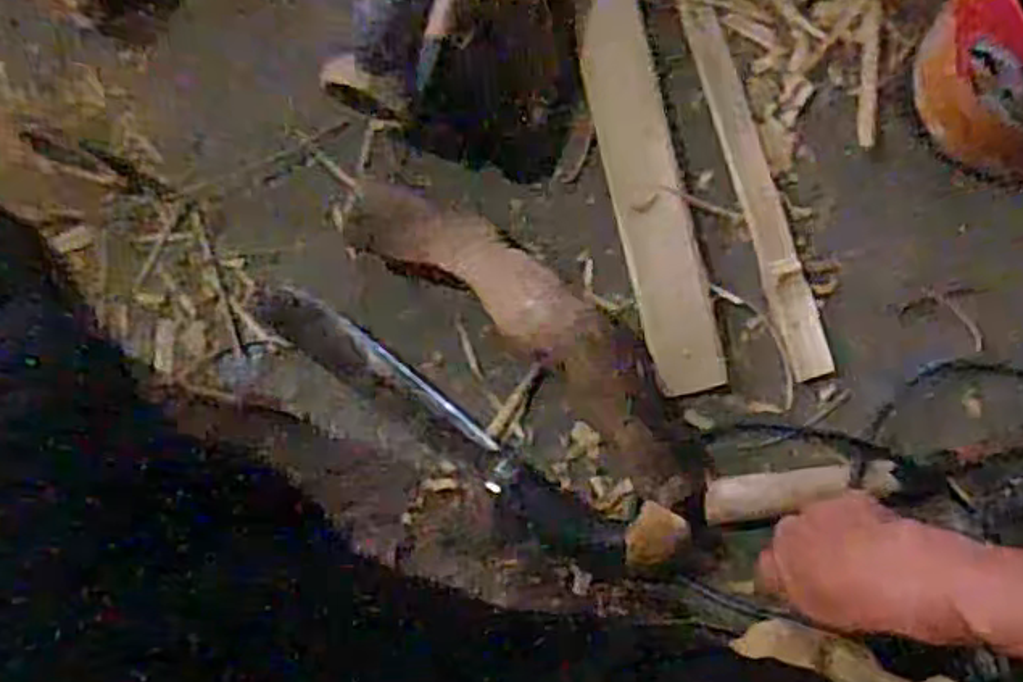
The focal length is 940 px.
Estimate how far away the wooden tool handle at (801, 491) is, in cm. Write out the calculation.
Endpoints: (705, 503), (896, 479)
Real size ≈ 12.9 cm
Size in pixels = √((896 - 705)² + (503 - 479)²) = 193 px
Distance from the camera = focal length × real size / size in pixels = 940 × 12.9 / 193 = 62.8 cm
